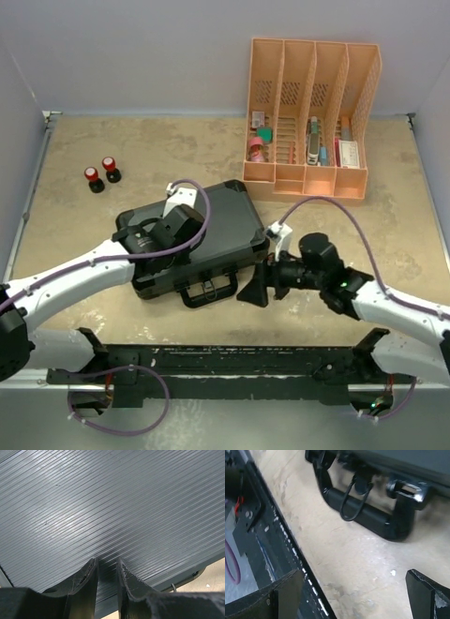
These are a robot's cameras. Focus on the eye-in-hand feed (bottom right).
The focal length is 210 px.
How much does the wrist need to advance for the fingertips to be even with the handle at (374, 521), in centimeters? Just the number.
7

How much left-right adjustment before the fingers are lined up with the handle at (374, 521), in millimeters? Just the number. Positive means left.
-20

